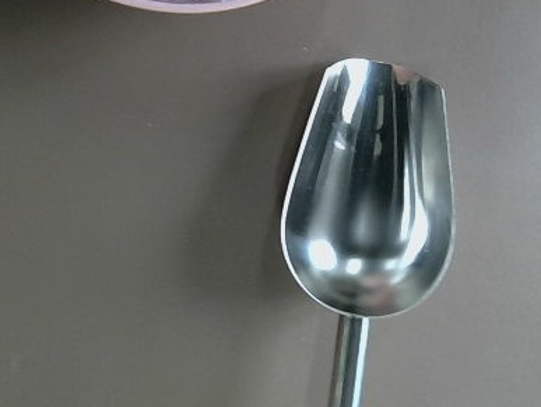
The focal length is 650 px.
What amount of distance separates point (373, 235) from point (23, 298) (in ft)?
0.670

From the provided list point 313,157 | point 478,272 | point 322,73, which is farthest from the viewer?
point 478,272

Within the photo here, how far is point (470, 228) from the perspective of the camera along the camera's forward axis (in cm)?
40.1

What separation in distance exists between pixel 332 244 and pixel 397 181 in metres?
0.053

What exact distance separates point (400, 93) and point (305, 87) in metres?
0.055

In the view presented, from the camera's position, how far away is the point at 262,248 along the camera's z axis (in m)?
0.386

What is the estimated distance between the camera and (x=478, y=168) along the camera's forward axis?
0.397m

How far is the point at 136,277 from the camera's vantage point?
1.247 ft

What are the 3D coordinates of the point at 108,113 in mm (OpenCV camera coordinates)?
(-91, -50, 367)

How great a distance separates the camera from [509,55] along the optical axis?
15.36 inches

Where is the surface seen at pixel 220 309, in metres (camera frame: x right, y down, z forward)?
(-0.030, 0.064, 0.388)

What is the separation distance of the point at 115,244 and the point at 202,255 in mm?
50

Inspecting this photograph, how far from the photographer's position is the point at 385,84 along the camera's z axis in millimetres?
371

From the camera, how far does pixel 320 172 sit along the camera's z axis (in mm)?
358

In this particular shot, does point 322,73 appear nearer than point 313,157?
No

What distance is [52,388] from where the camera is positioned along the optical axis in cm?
38.3

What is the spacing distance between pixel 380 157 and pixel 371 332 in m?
0.111

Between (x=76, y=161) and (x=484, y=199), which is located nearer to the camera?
(x=76, y=161)

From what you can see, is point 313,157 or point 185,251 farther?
point 185,251

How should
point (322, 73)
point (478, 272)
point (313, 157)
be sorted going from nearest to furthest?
point (313, 157) < point (322, 73) < point (478, 272)

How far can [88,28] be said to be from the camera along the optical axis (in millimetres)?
360

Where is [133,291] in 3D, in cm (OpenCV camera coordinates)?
(-8.0, 5.1, 38.1)

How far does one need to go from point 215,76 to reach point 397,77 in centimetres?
10.5
